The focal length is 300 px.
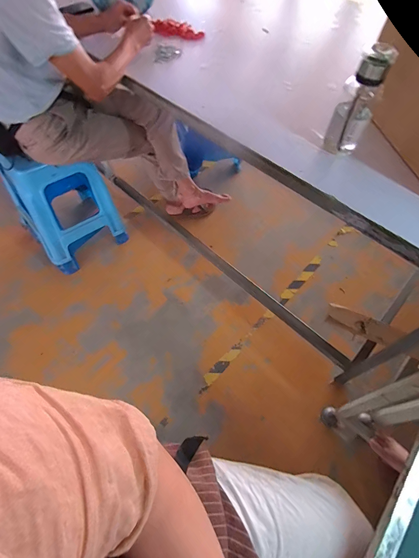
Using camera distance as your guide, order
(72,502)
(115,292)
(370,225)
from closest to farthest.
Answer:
(72,502) → (370,225) → (115,292)

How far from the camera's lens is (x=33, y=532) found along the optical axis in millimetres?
132

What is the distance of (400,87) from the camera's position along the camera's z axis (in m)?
0.775

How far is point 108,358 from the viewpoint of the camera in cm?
124.5

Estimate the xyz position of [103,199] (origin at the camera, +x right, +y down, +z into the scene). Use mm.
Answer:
(-468, -348, 1297)

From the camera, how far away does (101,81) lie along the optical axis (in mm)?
885

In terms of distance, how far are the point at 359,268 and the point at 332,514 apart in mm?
1456

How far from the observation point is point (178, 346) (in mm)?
1281

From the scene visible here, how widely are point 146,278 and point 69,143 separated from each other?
2.084 ft

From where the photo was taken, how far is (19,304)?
1353mm

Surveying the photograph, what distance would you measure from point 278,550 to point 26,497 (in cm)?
40.4

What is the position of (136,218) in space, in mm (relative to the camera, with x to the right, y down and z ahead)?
(-388, -325, 1571)

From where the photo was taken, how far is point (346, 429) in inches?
44.02

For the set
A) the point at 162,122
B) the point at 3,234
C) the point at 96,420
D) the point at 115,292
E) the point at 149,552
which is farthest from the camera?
the point at 3,234

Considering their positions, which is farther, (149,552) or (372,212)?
(372,212)

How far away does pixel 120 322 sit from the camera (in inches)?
51.82

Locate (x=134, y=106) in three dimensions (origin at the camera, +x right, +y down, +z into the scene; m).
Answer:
(-0.290, -0.664, 1.138)

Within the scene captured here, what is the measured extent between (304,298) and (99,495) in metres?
1.370

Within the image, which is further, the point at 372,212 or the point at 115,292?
the point at 115,292

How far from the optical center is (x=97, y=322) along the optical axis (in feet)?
4.296

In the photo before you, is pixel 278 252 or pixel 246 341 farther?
pixel 278 252

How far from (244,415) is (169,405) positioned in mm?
299

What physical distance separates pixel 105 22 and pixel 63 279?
3.452 ft
